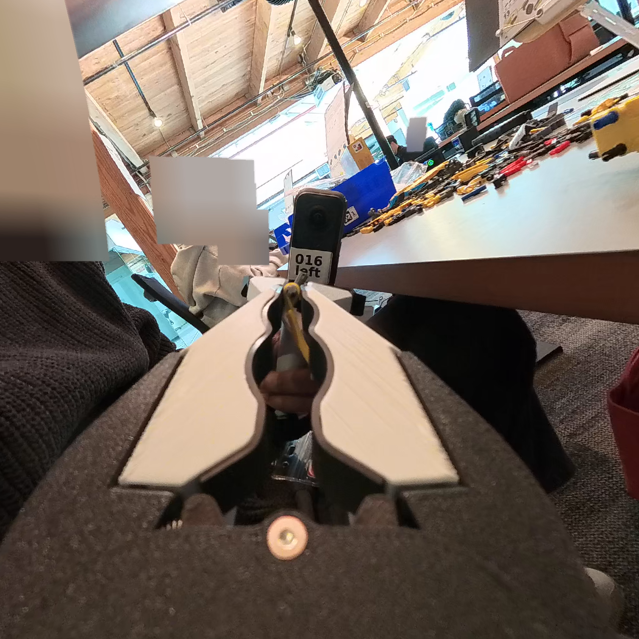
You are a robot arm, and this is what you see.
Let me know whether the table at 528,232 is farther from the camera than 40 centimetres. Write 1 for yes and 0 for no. 0
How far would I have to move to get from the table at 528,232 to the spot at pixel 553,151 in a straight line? ~19.9 centimetres
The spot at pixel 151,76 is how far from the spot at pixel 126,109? ~59.6 centimetres
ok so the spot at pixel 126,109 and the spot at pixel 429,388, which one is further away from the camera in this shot That would be the spot at pixel 126,109.
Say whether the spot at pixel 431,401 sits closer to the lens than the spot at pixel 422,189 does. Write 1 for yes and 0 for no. 1
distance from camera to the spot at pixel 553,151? About 32.3 centimetres.
